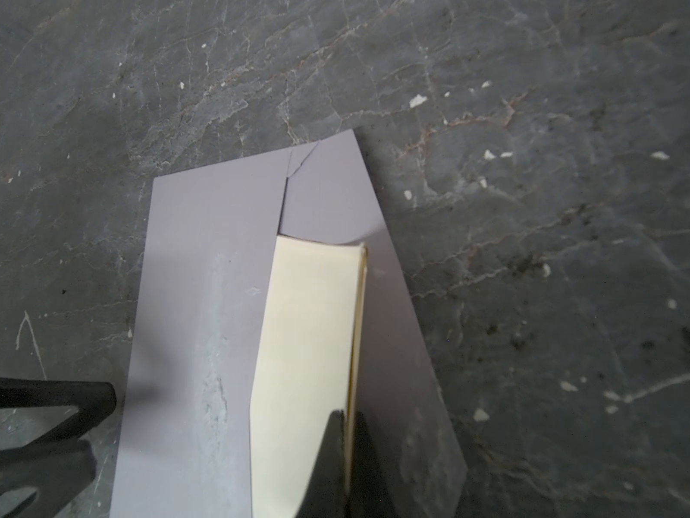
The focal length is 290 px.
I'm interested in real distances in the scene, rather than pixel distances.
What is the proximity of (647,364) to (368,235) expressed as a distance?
0.09 meters

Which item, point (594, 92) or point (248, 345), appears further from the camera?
point (248, 345)

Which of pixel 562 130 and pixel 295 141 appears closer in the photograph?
pixel 562 130

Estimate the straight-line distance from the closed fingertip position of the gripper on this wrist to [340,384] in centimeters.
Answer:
1.4

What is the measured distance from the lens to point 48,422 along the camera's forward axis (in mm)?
178

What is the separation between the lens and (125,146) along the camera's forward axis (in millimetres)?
197

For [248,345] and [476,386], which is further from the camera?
[248,345]

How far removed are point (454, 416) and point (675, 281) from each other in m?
0.07

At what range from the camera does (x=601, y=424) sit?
82mm

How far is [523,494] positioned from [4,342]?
32.6 cm

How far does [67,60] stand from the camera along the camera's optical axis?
0.26m

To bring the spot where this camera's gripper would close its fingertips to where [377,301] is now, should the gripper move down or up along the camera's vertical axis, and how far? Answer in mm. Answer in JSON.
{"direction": "up", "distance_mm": 35}

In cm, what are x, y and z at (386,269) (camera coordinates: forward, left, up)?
(11.3, -1.6, -0.4)

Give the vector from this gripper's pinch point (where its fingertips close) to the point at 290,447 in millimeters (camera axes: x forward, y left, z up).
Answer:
(18, 21, -18)

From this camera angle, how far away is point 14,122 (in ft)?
0.90

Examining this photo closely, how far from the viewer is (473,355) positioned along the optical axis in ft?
0.32

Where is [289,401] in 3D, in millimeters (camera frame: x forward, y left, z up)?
(116, 22, -53)

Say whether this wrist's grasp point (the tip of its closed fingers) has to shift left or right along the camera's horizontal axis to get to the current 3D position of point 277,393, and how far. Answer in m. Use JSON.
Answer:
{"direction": "left", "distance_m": 0.028}

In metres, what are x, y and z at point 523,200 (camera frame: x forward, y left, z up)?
(0.099, -0.062, 0.019)

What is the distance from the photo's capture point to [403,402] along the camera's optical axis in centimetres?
10.3

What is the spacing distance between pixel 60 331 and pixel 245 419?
156mm

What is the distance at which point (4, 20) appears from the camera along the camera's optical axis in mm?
338

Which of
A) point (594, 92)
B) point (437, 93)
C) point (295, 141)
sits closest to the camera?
point (594, 92)

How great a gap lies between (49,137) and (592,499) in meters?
0.39

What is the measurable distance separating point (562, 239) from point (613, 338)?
0.03m

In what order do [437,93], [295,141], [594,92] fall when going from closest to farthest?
[594,92] → [437,93] → [295,141]

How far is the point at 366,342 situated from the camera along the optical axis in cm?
11.1
